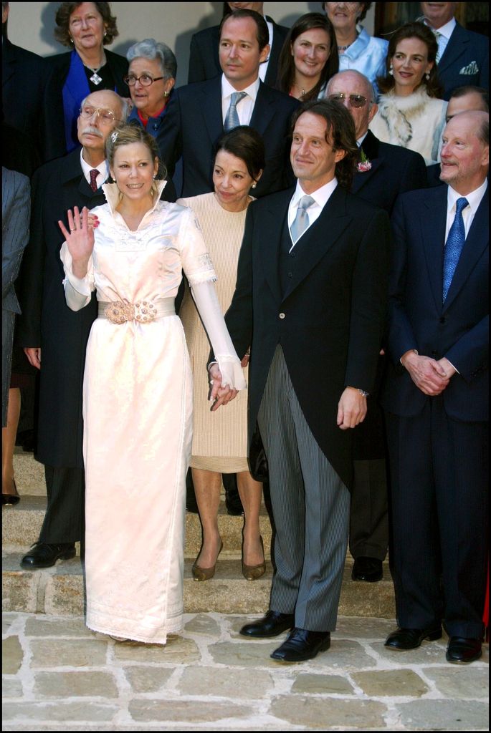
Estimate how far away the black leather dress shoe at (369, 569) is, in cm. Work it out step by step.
Edges: (352, 569), (383, 569)
True span across the view ≈ 14.4 cm
Span in the image = 383 − 352 = 31 px
Focal length ≈ 2200 px
Depth = focal length × true span ÷ span in the image = 2200 × 14.4 ÷ 31 = 1021.9 cm
